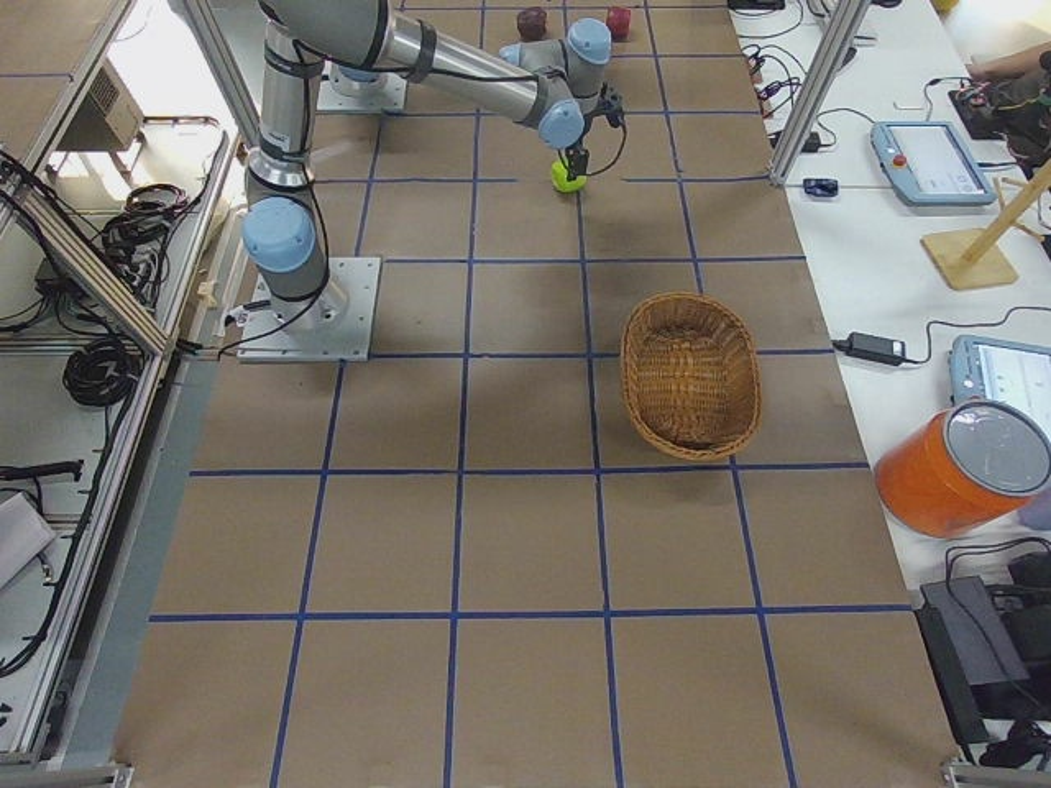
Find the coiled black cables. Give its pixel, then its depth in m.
(97, 373), 1.984 m
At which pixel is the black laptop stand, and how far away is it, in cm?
(989, 659), 89.9 cm
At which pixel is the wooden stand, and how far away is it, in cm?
(972, 258), 136.3 cm
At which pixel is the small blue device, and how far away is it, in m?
(818, 187), 1.495 m
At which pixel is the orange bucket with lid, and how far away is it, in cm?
(961, 468), 92.5 cm
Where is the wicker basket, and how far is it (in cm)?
(692, 370), 114.1 cm
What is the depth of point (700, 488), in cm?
104.8
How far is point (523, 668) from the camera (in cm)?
90.9
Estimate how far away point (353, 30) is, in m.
0.77
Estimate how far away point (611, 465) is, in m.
1.07
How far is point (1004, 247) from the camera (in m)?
1.40
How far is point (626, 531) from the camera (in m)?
1.01
